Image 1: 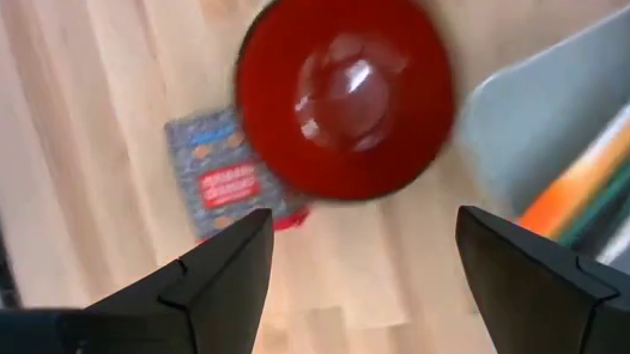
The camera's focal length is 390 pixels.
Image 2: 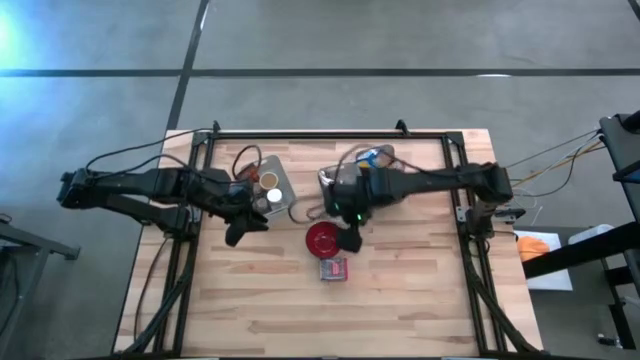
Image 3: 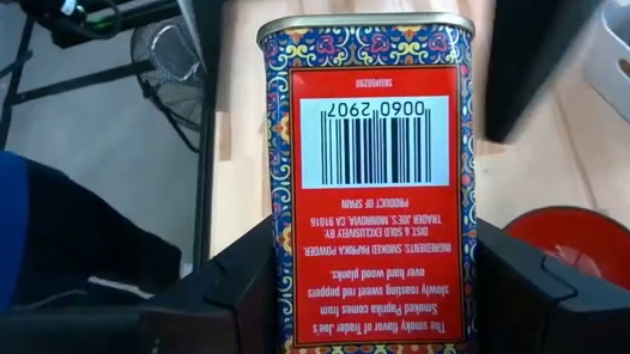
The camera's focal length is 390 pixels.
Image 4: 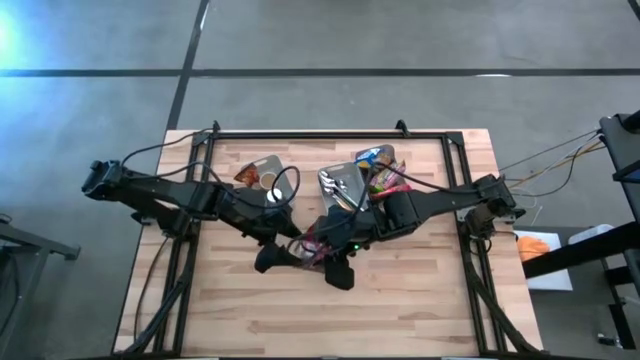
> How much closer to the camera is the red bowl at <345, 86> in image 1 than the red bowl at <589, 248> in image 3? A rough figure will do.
54 mm
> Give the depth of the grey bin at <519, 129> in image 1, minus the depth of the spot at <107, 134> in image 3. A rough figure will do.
-1436 mm
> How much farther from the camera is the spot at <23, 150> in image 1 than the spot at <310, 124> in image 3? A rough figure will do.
249 mm
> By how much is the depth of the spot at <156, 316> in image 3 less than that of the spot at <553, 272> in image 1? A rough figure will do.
26 mm
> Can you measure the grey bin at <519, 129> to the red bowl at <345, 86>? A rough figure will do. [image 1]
~109 mm
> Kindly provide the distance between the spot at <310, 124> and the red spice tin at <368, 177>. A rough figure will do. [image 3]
~16 mm
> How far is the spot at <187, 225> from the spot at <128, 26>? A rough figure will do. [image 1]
~153 mm
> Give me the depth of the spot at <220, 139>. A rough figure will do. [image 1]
~234 mm
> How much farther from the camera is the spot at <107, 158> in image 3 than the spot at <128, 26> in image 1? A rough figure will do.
1332 mm
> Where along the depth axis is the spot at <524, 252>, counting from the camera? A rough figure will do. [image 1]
~74 mm
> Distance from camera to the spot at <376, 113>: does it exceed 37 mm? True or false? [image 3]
True
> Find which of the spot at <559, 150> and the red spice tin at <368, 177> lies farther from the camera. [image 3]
The spot at <559, 150>
